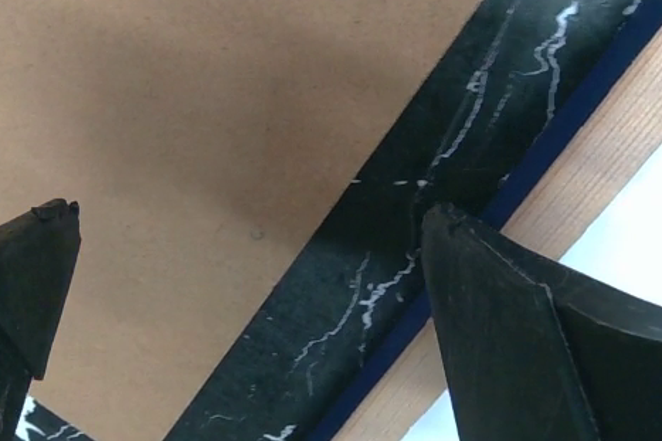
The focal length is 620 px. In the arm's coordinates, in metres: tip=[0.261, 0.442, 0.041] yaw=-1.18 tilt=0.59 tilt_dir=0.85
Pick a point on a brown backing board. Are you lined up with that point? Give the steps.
Brown backing board: at (115, 3)
Where the gripper would land: (269, 184)
Error right in the image ≈ -0.041 m
Error up in the image ≈ 0.048 m
Image right, in the arm's axes = (cos(yaw), sin(yaw)) = (cos(-1.18), sin(-1.18)) = (0.381, -0.925)
Image up, in the arm's axes = (-sin(yaw), cos(yaw)) = (0.925, 0.381)
Move = error right * image right + error up * image up = -0.041 * (0.381, -0.925) + 0.048 * (0.925, 0.381) = (0.029, 0.056) m
Goal = tip + move = (0.261, 0.442) + (0.029, 0.056) = (0.290, 0.498) m
Distance to move = sqrt(0.029^2 + 0.056^2) = 0.063 m
Lined up (within 0.02 m)? 0.063 >= 0.02, so no
